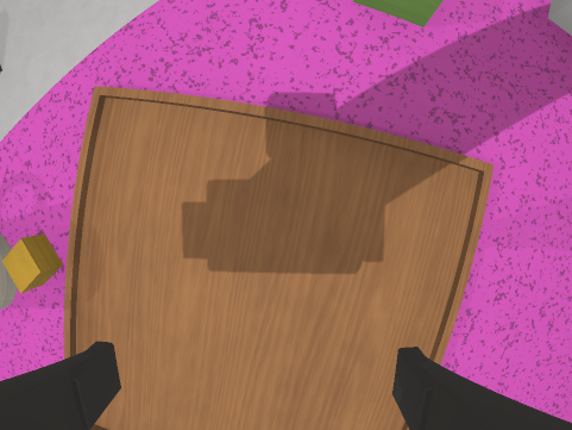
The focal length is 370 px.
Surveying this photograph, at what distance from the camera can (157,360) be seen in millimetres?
278

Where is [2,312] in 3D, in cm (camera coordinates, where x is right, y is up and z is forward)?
(-28.6, -9.2, 28.7)

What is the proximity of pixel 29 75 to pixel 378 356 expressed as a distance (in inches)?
65.66

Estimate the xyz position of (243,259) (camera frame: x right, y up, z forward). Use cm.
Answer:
(-3.1, -3.2, 26.9)

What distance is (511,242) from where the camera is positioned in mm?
261

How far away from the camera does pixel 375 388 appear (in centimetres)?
27.0

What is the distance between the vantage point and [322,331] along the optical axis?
26.9 cm

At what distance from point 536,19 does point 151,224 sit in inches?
14.77

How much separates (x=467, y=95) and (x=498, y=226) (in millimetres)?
106

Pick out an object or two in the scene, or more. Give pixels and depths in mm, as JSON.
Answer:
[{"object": "block", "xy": [32, 262], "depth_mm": 247}, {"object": "tray", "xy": [263, 281], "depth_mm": 269}]

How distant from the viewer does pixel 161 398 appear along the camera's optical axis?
28.0 centimetres

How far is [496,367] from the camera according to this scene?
0.878 feet

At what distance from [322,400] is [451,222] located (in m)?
0.17

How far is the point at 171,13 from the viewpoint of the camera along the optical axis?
10.36 inches

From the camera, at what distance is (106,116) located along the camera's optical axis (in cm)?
26.7
